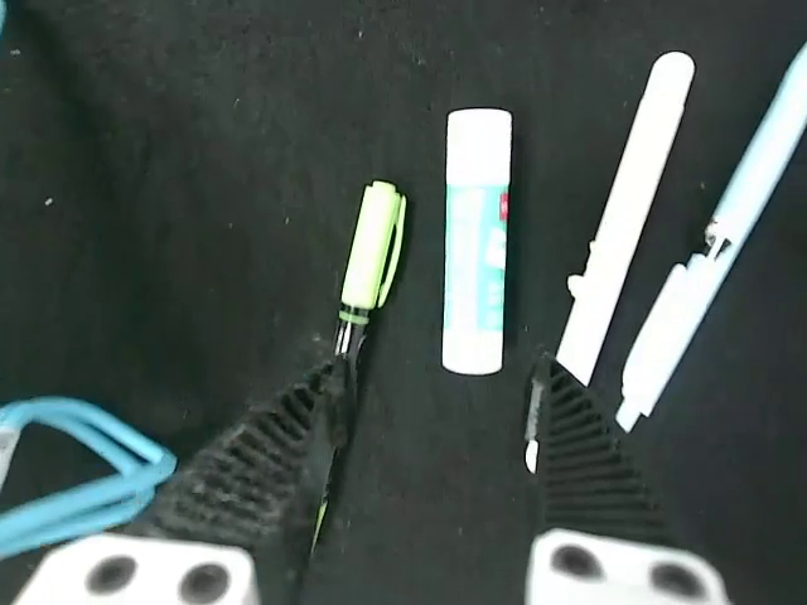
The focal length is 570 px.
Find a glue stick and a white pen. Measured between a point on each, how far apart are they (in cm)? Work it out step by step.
Glue stick: at (481, 132), depth ≈ 17.6 cm
White pen: at (690, 289), depth ≈ 19.3 cm
Difference across the image ≈ 8.7 cm
Depth difference = 19.3 - 17.6 = 1.7 cm
Total distance = sqrt(difference across the image^2 + depth difference^2) = sqrt(8.7^2 + 1.7^2) = 8.9 cm
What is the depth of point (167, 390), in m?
0.214
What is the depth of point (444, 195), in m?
0.198
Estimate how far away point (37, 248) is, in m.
0.208
